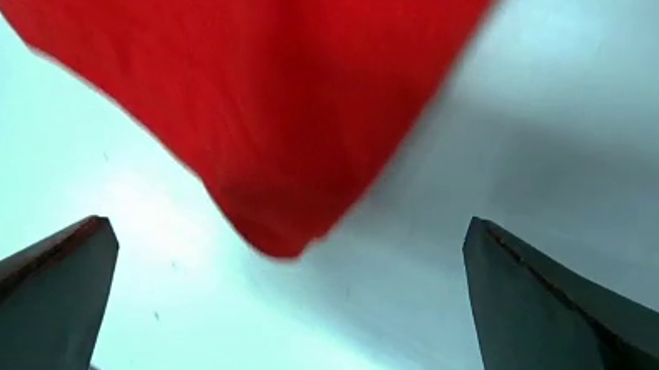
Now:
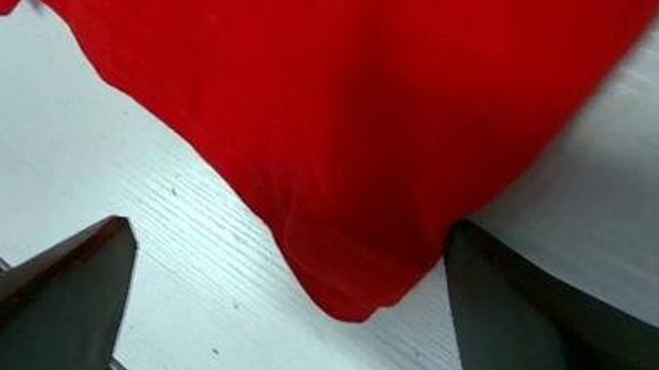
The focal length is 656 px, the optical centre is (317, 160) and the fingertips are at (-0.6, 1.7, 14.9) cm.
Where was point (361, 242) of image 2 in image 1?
[287, 180]
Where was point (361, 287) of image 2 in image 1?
[293, 223]
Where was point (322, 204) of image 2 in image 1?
[253, 150]
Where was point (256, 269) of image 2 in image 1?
[189, 223]
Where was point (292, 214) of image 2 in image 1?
[224, 162]
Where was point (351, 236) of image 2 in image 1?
[278, 176]
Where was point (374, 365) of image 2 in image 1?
[306, 303]
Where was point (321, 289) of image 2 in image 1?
[255, 230]
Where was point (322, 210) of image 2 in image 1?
[254, 156]
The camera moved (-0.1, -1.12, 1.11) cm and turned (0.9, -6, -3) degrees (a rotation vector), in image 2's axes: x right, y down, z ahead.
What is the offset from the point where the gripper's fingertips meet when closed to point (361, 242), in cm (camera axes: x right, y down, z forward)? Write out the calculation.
Same point in image 1: (287, 180)
Lens distortion: small
Corrected for the turn = (287, 180) rotated by (-0.9, 6, 3) degrees = (354, 191)
Parallax in y = 191 − 242 = -51 px
Pixels from centre = 191 − 160 = 31 px
Depth = (focal length × move down − pixels from centre × move ahead) ÷ parallax = (656 × (-1.12) − 31 × 1.11) ÷ (-51) = (-734.72 − 34.41) ÷ (-51) = -769.13 ÷ (-51) = 15.1 cm
Right of the camera = (x − centre x) × depth ÷ focal length = (361 − 317) × 15.1 ÷ 656 = 1.0 cm
Down from the camera = (y − centre y) × depth ÷ focal length = (242 − 160) × 15.1 ÷ 656 = 1.9 cm
Offset = (right, down, depth) − fingertips = (1.0, 1.9, 15.1) − (-0.6, 1.7, 14.9) = (1.6, 0.2, 0.2) cm
Between the fingers? yes
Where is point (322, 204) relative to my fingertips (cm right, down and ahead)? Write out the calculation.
Same point in image 1: (253, 150)
Lens distortion: small
Corrected for the turn = (253, 150) rotated by (-0.9, 6, 3) degrees = (322, 159)
Parallax in y = 159 − 204 = -45 px
Pixels from centre = 159 − 160 = -1 px
Depth = (focal length × move down − pixels from centre × move ahead) ÷ parallax = (656 × (-1.12) − (-1) × 1.11) ÷ (-45) = (-734.72 − (-1.11)) ÷ (-45) = -733.61 ÷ (-45) = 16.3 cm
Right of the camera = (x − centre x) × depth ÷ focal length = (322 − 317) × 16.3 ÷ 656 = 0.1 cm
Down from the camera = (y − centre y) × depth ÷ focal length = (204 − 160) × 16.3 ÷ 656 = 1.1 cm
Offset = (right, down, depth) − fingertips = (0.1, 1.1, 16.3) − (-0.6, 1.7, 14.9) = (0.7, -0.6, 1.4) cm
Between the fingers? maybe
